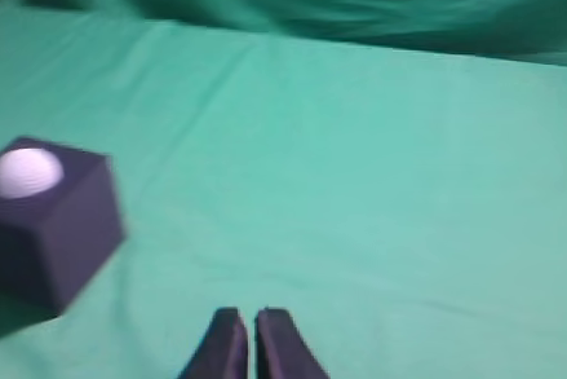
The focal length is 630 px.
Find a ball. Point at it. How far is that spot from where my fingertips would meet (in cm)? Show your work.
Where the fingertips would meet: pixel (244, 302), depth ≈ 12.1 cm
Ball: pixel (25, 171), depth ≈ 41.4 cm
Forward = object depth - fingertip depth = 41.4 - 12.1 = 29.3 cm
Right of the fingertips ≈ -14.6 cm
Down from the fingertips ≈ -2.4 cm
Distance = √(forward² + right² + down²) = √(29.3² + (-14.6)² + (-2.4)²) = 32.8 cm
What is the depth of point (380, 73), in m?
0.68
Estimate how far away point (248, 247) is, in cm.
48.3
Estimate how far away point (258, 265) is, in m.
0.47
